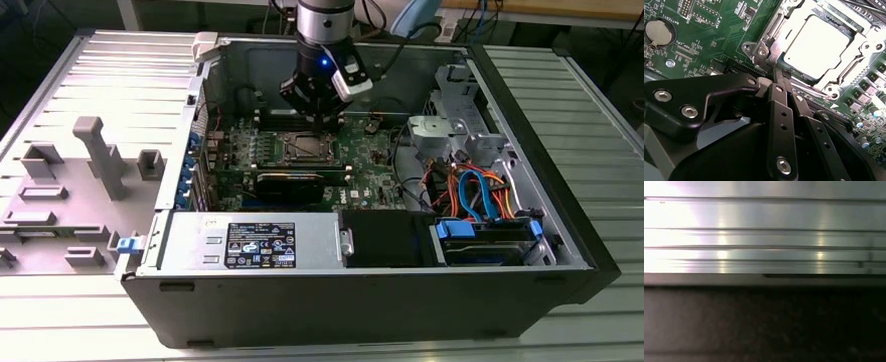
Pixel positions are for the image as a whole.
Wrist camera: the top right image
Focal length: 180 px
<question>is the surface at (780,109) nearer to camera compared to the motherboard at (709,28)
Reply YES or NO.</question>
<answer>YES</answer>
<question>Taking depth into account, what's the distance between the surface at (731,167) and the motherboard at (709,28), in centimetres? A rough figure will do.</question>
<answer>About 12 centimetres</answer>
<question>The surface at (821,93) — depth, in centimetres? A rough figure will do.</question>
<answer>About 17 centimetres</answer>
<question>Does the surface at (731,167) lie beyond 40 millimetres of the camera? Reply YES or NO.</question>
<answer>YES</answer>
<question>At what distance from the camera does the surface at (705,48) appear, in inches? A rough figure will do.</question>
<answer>About 6 inches</answer>
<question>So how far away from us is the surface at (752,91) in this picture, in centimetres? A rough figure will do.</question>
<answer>About 11 centimetres</answer>
